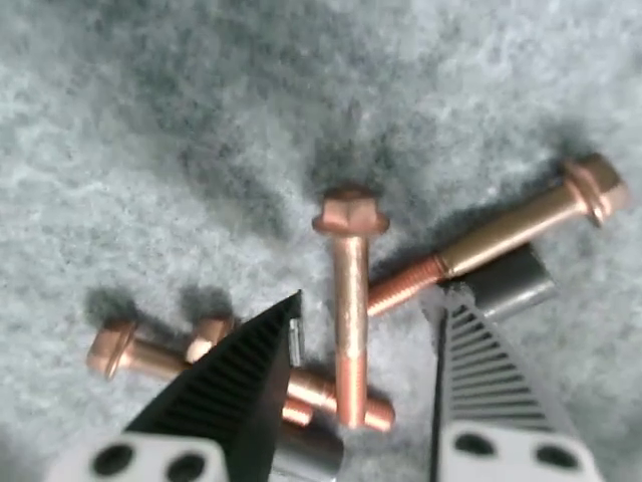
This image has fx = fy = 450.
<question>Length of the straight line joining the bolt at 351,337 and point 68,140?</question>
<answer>About 94 mm</answer>
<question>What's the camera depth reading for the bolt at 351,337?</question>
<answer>About 130 mm</answer>
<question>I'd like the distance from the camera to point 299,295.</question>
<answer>About 122 mm</answer>
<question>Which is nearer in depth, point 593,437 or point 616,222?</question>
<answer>Point 616,222</answer>
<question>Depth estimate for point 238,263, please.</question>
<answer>About 134 mm</answer>
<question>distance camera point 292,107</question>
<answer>About 115 mm</answer>
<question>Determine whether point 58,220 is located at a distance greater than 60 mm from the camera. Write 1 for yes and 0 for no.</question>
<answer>1</answer>
